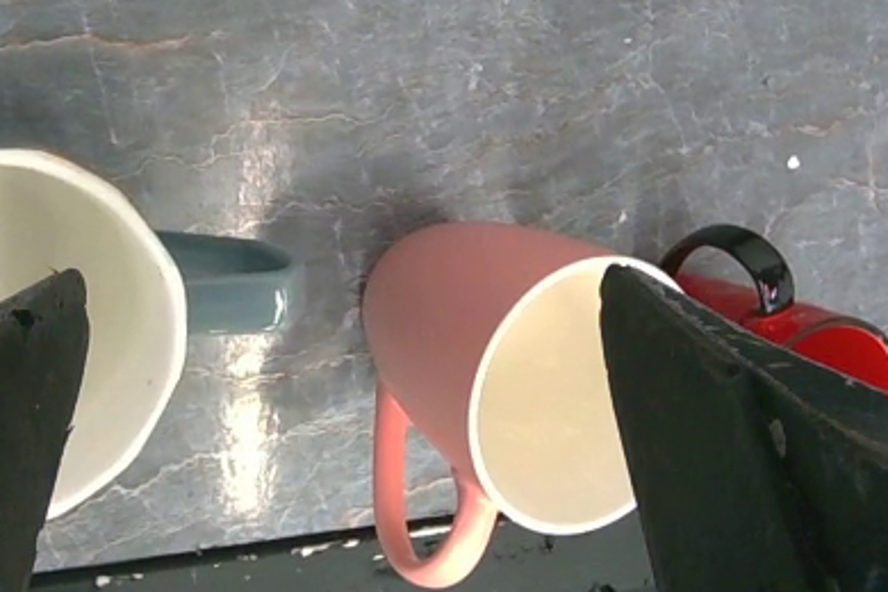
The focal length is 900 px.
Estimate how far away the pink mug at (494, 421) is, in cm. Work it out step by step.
Actual size ≈ 10.3 cm
Edge pixels: (465, 576), (531, 231)
Apparent size = √((531 − 465)² + (576 − 231)²) = 351 px
Depth = focal length × actual size ÷ apparent size = 900 × 10.3 ÷ 351 = 26.4 cm
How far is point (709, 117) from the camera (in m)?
0.388
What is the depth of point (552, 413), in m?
0.288
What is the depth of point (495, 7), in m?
0.340
